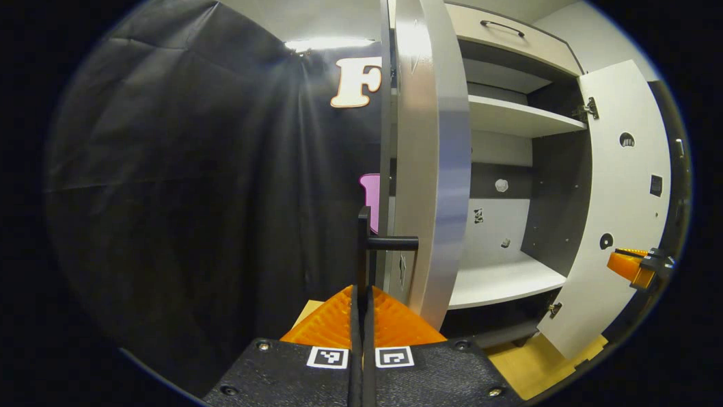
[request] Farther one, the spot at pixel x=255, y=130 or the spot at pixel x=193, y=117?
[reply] the spot at pixel x=255, y=130
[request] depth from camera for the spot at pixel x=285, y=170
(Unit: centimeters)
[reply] 88.8 cm
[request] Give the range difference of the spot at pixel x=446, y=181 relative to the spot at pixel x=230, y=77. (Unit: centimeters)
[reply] -36.7 cm
